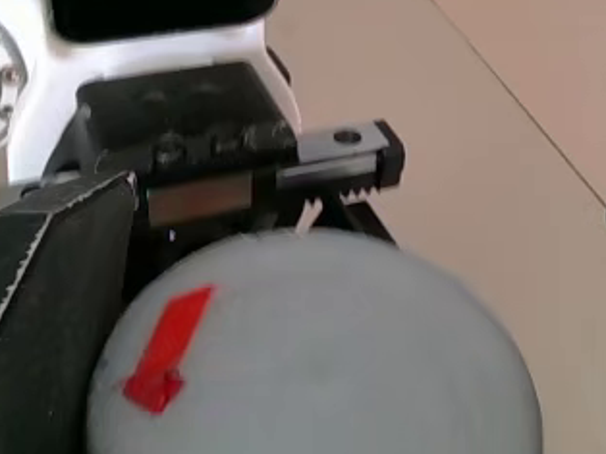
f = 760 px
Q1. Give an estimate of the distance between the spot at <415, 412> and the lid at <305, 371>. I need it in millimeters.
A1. about 12 mm

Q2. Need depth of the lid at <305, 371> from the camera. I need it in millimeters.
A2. about 82 mm

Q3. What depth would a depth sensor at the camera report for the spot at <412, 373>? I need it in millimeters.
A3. about 83 mm

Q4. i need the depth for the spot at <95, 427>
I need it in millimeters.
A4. about 77 mm

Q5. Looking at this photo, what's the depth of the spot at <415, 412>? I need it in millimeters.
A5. about 80 mm

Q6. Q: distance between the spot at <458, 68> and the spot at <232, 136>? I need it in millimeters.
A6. about 408 mm

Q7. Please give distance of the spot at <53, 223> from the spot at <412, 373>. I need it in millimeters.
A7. about 40 mm

